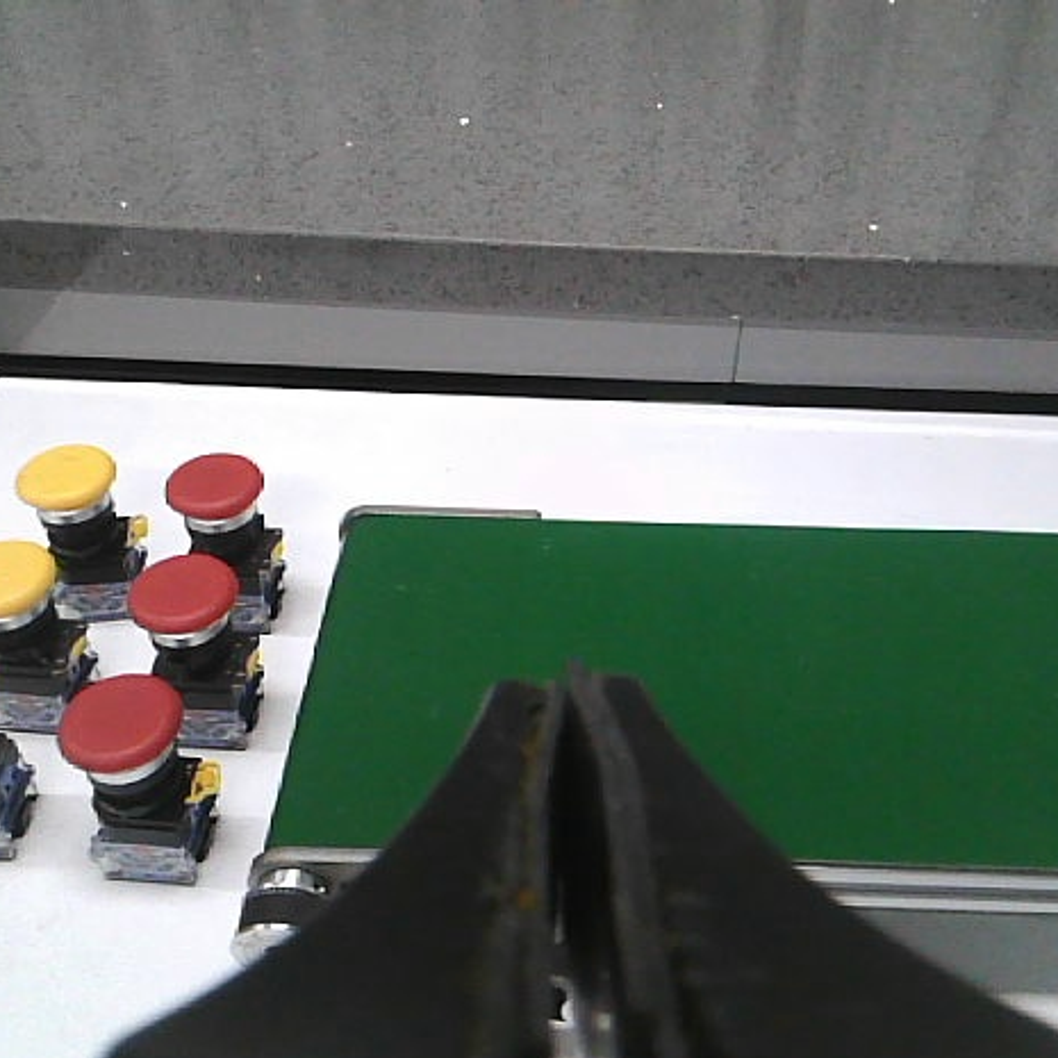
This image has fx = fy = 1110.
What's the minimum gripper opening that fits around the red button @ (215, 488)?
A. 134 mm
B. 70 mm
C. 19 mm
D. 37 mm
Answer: D
